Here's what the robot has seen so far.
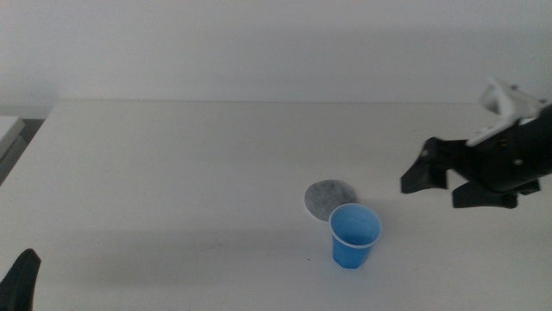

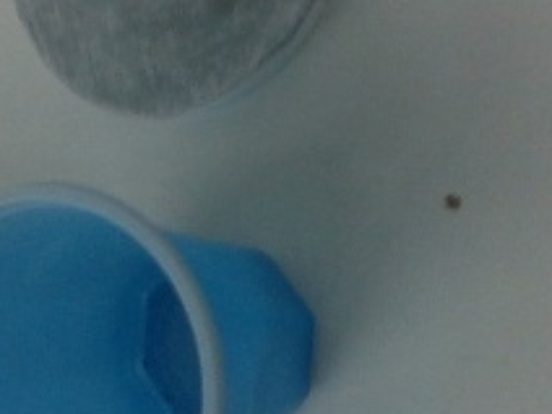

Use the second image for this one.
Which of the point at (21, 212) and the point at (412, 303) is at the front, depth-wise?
point at (21, 212)
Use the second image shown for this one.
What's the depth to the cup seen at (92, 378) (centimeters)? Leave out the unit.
25.4
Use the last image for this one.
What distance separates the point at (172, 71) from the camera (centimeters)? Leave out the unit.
27.1
